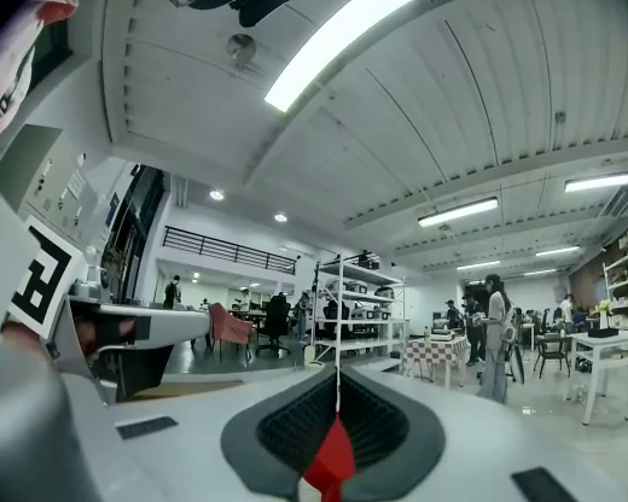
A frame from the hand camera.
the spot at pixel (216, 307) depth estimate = 2.71 m.
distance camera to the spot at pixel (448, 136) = 1.53 m.
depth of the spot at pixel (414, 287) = 4.90 m.
